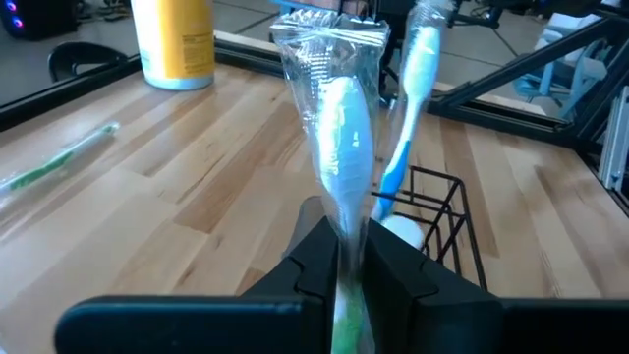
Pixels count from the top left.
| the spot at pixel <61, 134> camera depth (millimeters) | 384 |
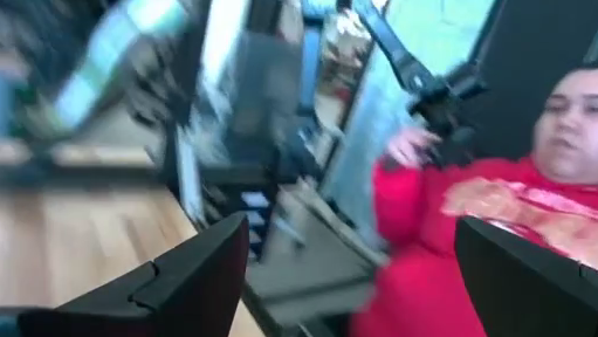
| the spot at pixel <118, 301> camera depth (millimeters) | 62 |
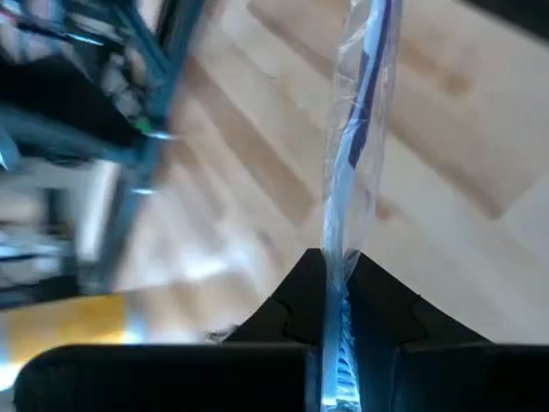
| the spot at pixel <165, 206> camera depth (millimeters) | 555 |
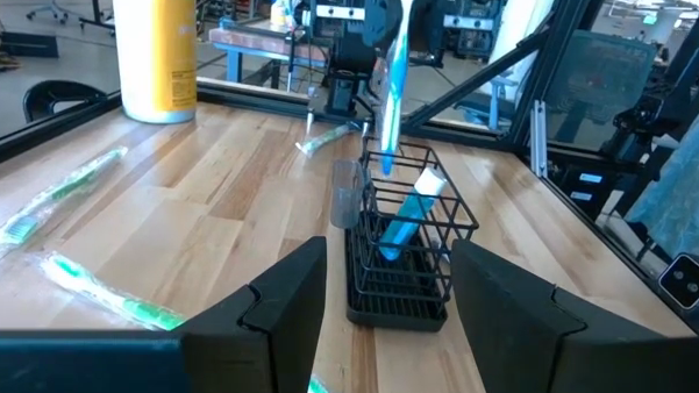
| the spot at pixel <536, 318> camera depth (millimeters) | 64 |
